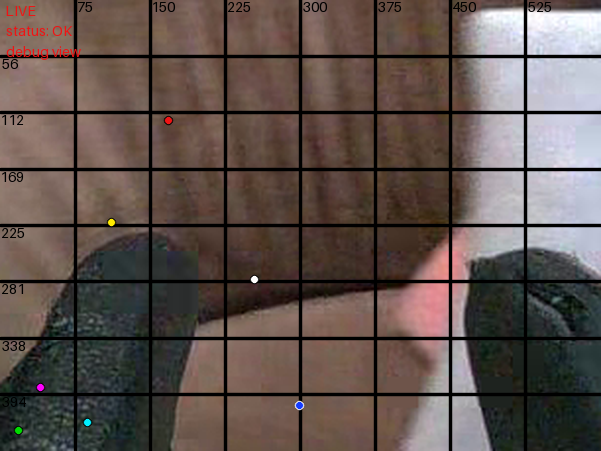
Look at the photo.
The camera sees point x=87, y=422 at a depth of 63 millimetres.
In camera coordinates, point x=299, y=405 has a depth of 653 millimetres.
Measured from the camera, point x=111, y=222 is 658 millimetres away.
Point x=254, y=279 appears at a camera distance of 743 millimetres.
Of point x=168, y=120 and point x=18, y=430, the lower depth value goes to point x=18, y=430.
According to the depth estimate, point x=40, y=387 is 66 millimetres from the camera.
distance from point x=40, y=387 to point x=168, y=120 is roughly 615 millimetres
